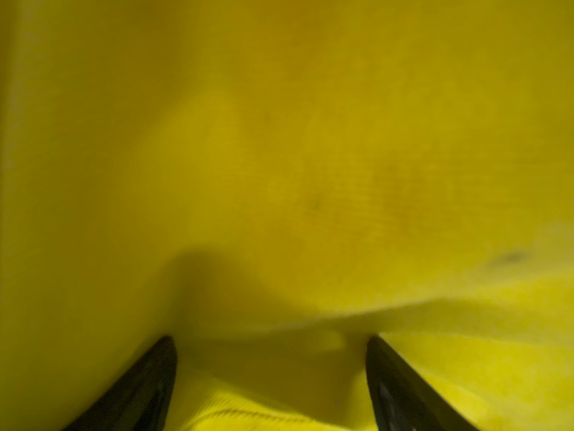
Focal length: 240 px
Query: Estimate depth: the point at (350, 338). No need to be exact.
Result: approx. 10 centimetres
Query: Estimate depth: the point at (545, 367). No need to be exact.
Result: approx. 9 centimetres
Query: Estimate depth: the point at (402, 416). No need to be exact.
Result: approx. 7 centimetres
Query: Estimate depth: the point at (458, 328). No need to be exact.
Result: approx. 9 centimetres
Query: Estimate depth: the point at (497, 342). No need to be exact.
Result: approx. 9 centimetres
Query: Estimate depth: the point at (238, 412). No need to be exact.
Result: approx. 10 centimetres
